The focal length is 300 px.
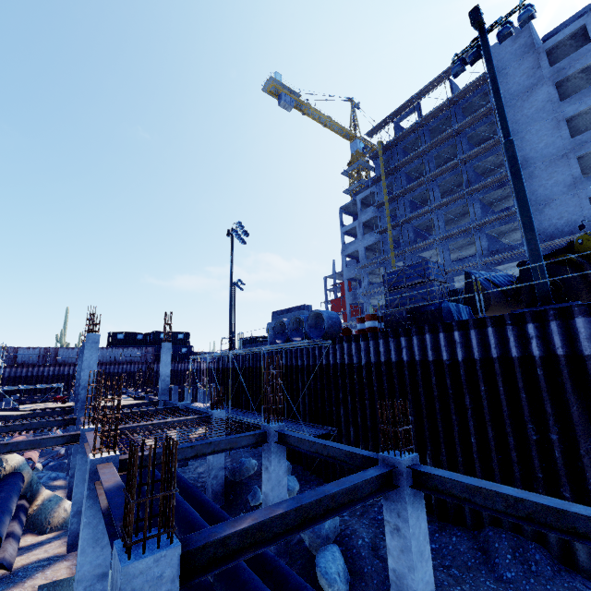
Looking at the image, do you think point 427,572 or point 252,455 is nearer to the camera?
point 427,572

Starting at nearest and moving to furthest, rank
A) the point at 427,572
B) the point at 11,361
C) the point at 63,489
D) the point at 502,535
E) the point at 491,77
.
1. the point at 427,572
2. the point at 502,535
3. the point at 491,77
4. the point at 63,489
5. the point at 11,361

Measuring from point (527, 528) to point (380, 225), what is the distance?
38.6 m

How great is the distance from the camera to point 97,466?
22.5 ft

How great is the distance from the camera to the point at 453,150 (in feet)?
122

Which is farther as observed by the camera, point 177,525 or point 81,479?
point 81,479

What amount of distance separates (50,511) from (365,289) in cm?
3860

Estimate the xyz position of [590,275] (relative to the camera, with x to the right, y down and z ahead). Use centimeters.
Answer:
(968, -65, 970)

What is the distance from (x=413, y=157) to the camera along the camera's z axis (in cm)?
3834

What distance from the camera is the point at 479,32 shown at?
1095 cm

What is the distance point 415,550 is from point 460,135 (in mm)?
41148

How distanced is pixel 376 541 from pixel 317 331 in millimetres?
9788

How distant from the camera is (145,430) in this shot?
1223cm

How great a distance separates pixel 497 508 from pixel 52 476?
77.9ft

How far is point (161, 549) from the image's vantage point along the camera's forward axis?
3.34 m

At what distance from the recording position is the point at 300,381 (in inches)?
625

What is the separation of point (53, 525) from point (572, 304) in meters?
20.9

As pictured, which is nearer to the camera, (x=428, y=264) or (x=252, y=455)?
(x=428, y=264)

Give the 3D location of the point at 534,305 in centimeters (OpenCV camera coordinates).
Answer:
(715, 29, 885)

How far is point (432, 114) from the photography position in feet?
121

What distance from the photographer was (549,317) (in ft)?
25.8

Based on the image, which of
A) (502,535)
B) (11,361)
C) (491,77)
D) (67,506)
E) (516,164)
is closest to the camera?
(502,535)

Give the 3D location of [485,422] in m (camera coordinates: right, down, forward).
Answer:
(5.67, 3.79, 8.83)
